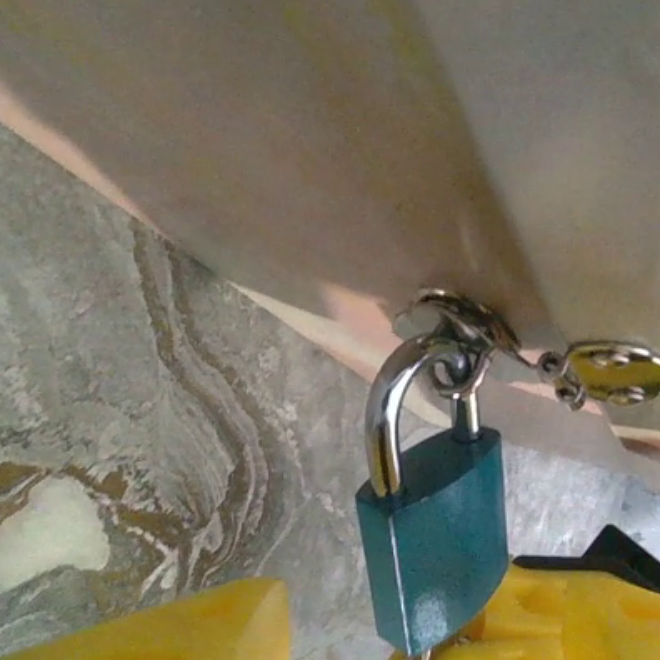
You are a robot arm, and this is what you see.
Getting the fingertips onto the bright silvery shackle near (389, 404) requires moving 0 inches to the left, 1 inch up and 0 inches forward.
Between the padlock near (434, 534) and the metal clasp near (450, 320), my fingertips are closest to the padlock.
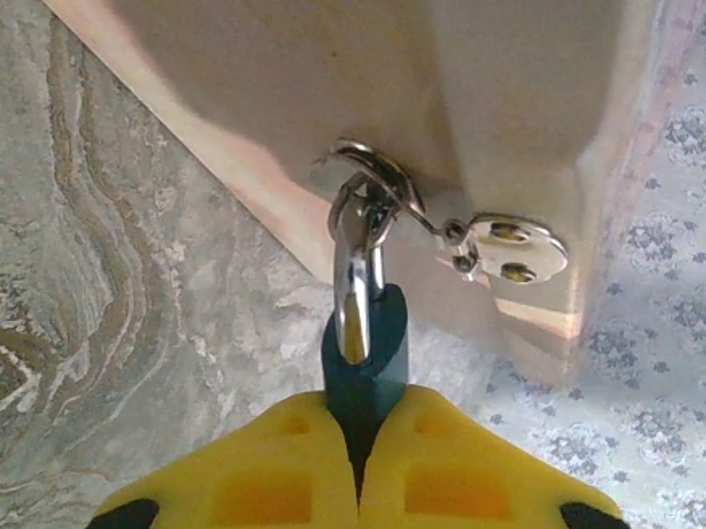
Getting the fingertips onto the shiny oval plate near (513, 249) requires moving 1 inch to the right, 1 inch up and 1 inch forward.
